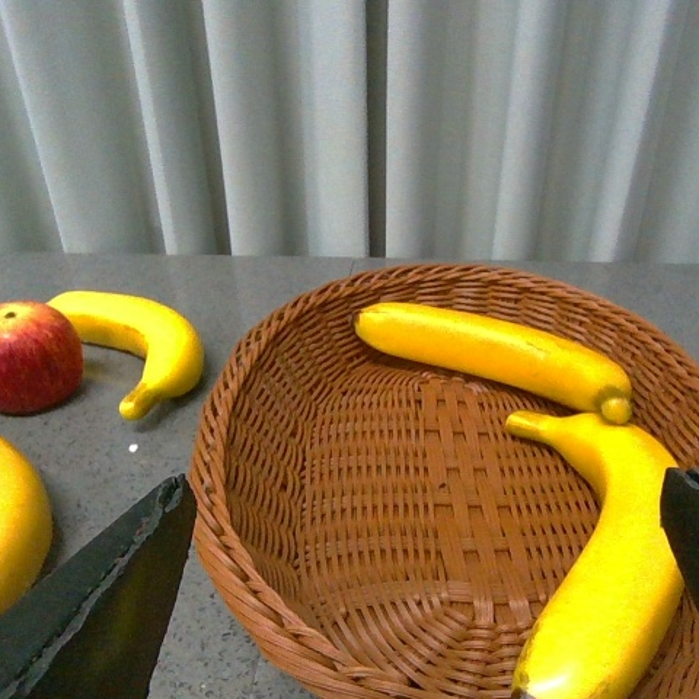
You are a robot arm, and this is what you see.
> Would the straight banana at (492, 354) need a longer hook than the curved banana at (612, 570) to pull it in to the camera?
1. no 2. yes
2
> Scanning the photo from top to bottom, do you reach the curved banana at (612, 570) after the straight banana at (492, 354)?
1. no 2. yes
2
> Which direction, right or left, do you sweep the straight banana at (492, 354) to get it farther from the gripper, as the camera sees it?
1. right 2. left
1
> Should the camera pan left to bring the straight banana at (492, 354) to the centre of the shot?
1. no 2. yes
1
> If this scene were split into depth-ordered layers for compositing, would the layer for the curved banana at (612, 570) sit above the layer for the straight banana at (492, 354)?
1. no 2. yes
2
